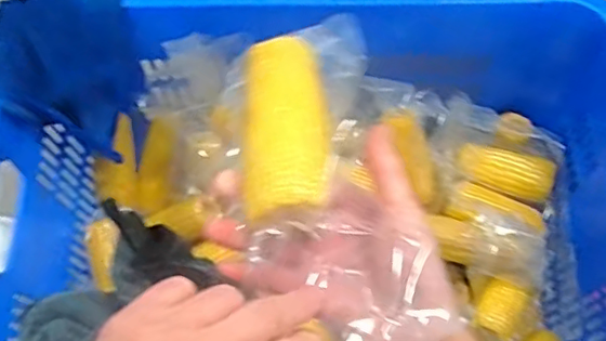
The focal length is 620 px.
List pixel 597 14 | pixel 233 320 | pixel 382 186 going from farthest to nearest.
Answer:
1. pixel 597 14
2. pixel 382 186
3. pixel 233 320

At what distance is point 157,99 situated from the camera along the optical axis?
2.423ft

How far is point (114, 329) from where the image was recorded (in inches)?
11.26

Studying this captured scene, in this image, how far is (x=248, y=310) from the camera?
291mm

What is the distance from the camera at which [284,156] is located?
333 mm

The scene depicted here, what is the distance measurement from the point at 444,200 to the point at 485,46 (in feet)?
0.592

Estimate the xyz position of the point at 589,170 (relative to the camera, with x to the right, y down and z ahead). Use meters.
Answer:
(0.298, 0.000, 0.633)

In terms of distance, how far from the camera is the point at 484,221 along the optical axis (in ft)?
2.065

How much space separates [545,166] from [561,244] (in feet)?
0.298

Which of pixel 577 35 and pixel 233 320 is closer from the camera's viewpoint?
pixel 233 320

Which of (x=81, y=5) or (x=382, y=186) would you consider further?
(x=81, y=5)

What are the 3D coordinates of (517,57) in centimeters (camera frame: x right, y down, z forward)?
(23.7, -12.3, 68.6)

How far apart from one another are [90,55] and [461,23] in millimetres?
394

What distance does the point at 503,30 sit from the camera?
0.679 metres

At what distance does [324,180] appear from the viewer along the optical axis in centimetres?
33.1

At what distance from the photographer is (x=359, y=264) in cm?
34.3

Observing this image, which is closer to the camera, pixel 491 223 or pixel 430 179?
pixel 491 223

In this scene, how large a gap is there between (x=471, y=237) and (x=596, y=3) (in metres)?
0.253

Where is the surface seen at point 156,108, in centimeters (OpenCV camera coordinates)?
(-16.7, -6.9, 74.4)

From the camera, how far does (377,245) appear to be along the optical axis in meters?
0.339

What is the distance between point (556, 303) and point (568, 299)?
0.027 meters

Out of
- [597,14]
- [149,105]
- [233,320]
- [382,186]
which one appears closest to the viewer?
[233,320]

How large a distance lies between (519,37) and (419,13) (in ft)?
0.386
